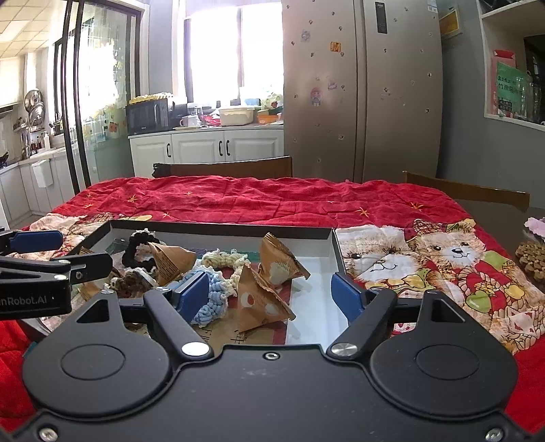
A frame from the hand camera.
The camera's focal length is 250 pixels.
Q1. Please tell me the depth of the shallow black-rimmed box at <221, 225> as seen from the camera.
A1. Estimated at 0.311 meters.

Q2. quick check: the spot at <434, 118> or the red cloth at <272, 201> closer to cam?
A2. The red cloth at <272, 201> is closest.

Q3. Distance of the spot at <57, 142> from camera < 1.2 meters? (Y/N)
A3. N

